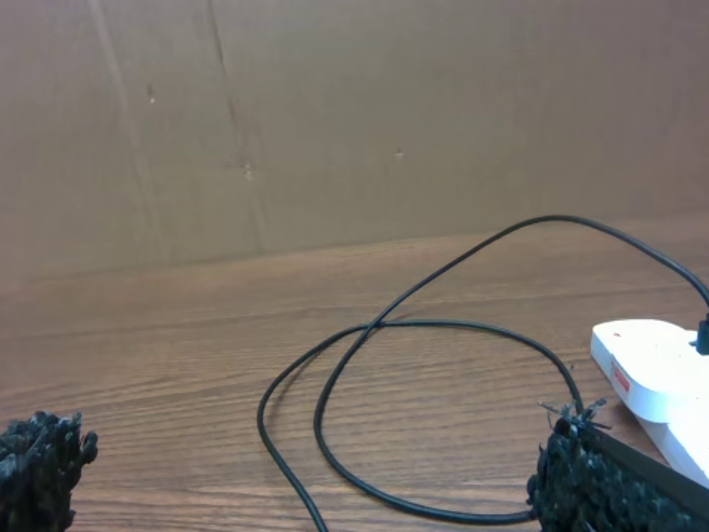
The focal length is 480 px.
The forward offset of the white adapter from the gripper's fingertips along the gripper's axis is 13.8 cm.
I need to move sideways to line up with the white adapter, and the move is 20.5 cm to the right.
